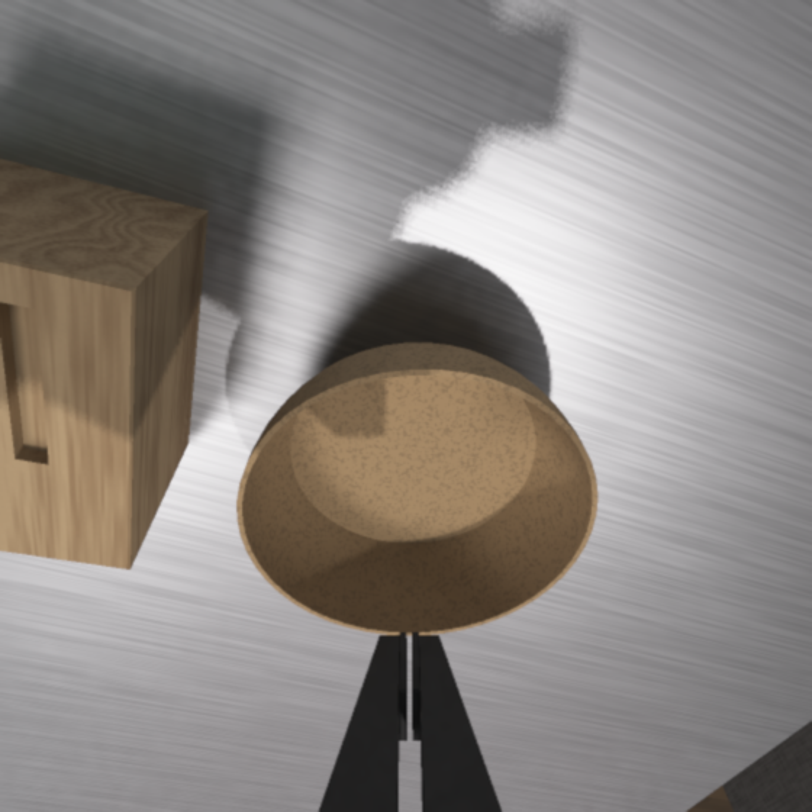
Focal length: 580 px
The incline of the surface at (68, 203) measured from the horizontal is 90°.
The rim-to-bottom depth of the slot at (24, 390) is 0.3 centimetres.
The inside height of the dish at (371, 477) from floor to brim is 2.4 centimetres.
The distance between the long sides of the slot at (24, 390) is 0.6 centimetres.
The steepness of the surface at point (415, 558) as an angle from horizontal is 63°.
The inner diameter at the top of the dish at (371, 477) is 7.7 centimetres.
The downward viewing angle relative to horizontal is 57°.
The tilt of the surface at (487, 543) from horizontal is 64°.
